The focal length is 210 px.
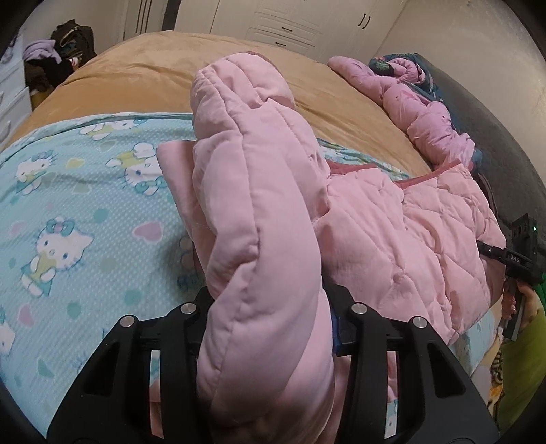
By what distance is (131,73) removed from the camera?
396 mm

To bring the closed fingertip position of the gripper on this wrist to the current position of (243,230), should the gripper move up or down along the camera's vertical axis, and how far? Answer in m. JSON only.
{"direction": "up", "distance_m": 0.030}

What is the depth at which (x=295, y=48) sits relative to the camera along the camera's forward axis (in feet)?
6.03

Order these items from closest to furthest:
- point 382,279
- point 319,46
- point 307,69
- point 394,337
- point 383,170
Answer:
point 394,337 < point 382,279 < point 383,170 < point 307,69 < point 319,46

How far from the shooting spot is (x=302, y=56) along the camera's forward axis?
121.0cm

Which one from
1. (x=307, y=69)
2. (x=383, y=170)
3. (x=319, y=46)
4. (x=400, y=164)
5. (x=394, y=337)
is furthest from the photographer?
(x=319, y=46)

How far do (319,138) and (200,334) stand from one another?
18.46 inches

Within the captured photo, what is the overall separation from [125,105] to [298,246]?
1.535ft

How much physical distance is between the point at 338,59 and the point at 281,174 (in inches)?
65.43

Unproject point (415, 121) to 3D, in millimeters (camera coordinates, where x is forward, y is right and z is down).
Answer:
(803, 726, -489)

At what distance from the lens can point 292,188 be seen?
0.273 feet

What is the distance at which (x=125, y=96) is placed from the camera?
1.089 ft

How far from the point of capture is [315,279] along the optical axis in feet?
0.25

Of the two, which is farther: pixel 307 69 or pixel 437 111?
pixel 307 69

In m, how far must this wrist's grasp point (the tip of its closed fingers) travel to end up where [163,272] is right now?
0.14

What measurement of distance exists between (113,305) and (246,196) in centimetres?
19.8

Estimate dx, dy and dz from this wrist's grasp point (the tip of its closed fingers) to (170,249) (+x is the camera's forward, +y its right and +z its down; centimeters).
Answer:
(8.7, -11.5, 0.1)

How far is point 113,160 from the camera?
24.2 cm

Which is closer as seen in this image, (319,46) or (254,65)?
(254,65)

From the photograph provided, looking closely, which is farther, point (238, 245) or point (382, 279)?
point (382, 279)

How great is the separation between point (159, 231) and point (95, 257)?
0.09 metres

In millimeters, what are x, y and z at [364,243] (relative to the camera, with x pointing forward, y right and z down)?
(119, 56, 16)

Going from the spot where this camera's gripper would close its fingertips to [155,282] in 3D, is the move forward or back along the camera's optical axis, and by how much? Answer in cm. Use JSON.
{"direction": "forward", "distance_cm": 5.9}

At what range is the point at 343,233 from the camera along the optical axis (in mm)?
123

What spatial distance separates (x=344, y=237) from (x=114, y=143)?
356 millimetres

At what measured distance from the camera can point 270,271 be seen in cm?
6.9

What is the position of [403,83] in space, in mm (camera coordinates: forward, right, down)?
(956, 851, -869)
